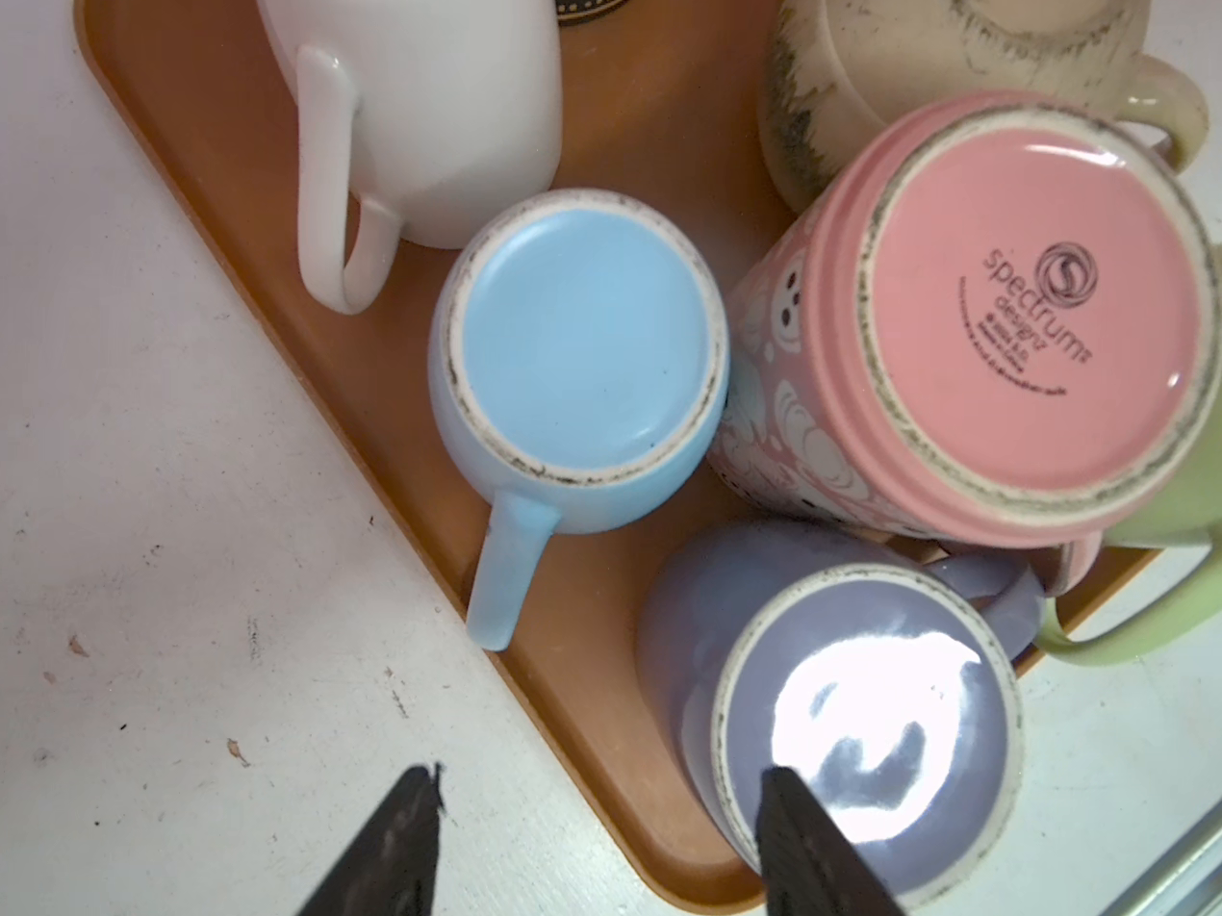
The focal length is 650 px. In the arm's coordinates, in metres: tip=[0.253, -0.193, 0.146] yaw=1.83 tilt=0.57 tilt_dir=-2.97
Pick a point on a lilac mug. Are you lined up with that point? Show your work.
Lilac mug: pixel (858, 735)
Where the gripper would land: (571, 642)
Gap right in the picture ≈ 0.064 m
Gap up in the picture ≈ -0.007 m
Picture right, in the arm's axes = (cos(yaw), sin(yaw)) = (cos(1.83), sin(1.83)) = (-0.256, 0.967)
Picture up, in the arm's axes = (-sin(yaw), cos(yaw)) = (-0.967, -0.256)
Move = gap right × picture right + gap up × picture up = 0.064 × (-0.256, 0.967) + (-0.007) × (-0.967, -0.256) = (-0.010, 0.064) m
New position = tip + move = (0.253, -0.193) + (-0.010, 0.064) = (0.243, -0.129) m
Distance to move = √((-0.010)² + 0.064²) = 0.065 m
Lined up (within 0.02 m)? 0.065 ≥ 0.02, so no
